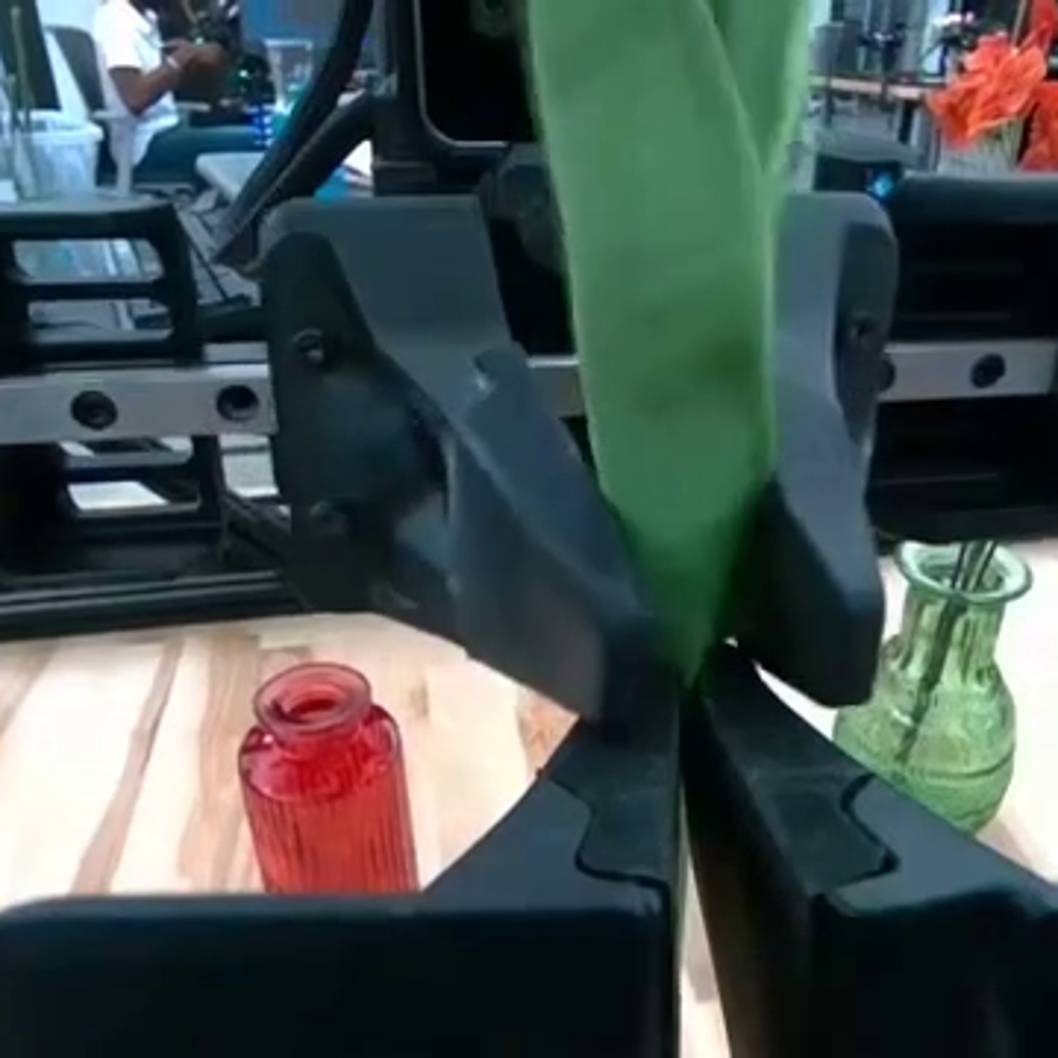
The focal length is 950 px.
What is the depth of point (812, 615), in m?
0.104
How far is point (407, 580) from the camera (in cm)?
14.4
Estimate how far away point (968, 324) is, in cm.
16.4
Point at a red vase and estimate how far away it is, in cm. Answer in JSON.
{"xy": [321, 747], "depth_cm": 28.7}
